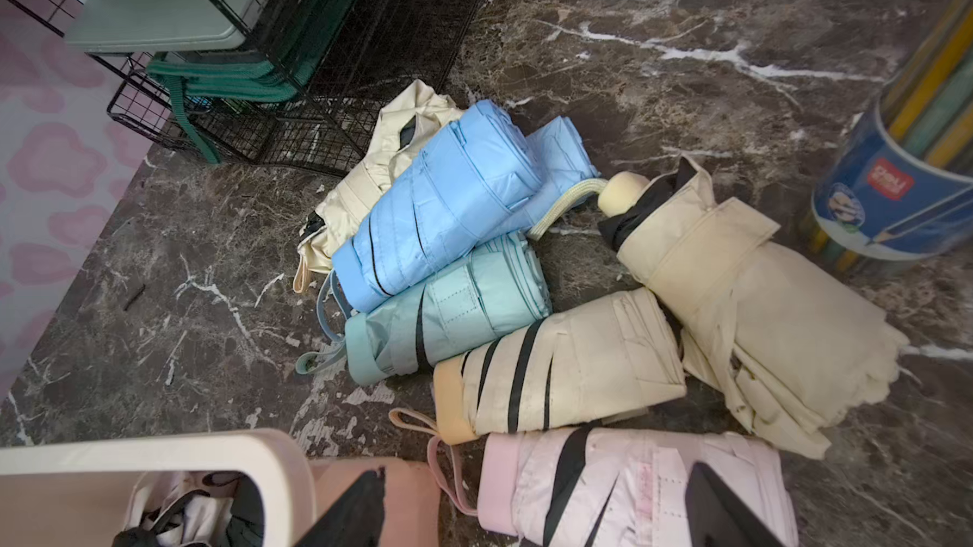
(1) If a robot sorting these two by position mixed up its rule and ordered them left-to-right instead of right-to-left, which comes first, the pink umbrella at <648, 498> or the blue umbrella at <450, 205>?
Solution: the blue umbrella
(2) Of two statements, 'the pink umbrella at <648, 498> is left of the centre' and 'the pink umbrella at <648, 498> is right of the centre', which is false, the second or the first?
Solution: the first
(3) A scanner reads this picture one horizontal line at a time, beginning with the bottom line. Which of the striped umbrella at <561, 362> or the blue umbrella at <450, 205> does it reach first?
Solution: the striped umbrella
